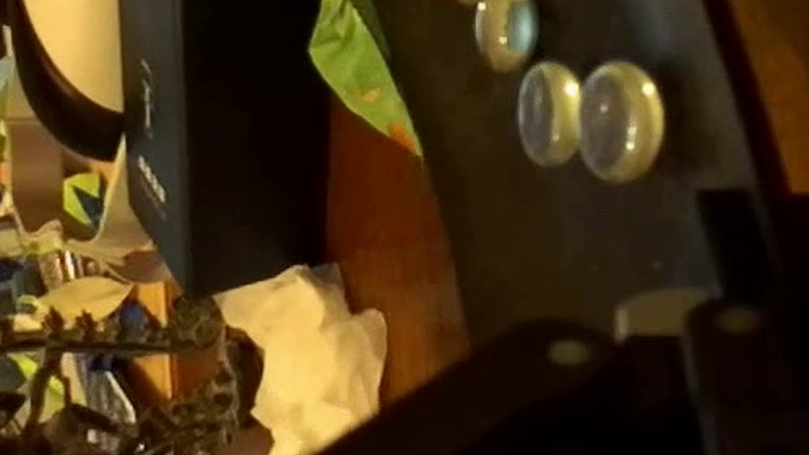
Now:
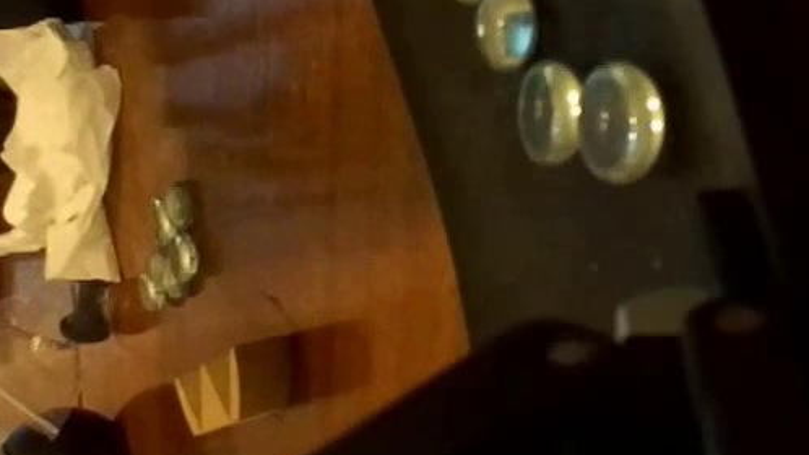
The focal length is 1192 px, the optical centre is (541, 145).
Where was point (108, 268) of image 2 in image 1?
out of view
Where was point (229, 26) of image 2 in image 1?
hidden
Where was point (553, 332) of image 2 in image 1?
on the gripper
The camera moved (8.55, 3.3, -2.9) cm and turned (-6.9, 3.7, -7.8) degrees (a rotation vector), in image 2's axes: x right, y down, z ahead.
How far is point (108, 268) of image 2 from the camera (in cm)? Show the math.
Same point in image 1: out of view, so can't triangulate
Depth by eye ≈ 59.1 cm
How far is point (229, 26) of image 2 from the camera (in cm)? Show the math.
Same point in image 1: hidden, so can't triangulate
Depth by eye ≈ 41.6 cm
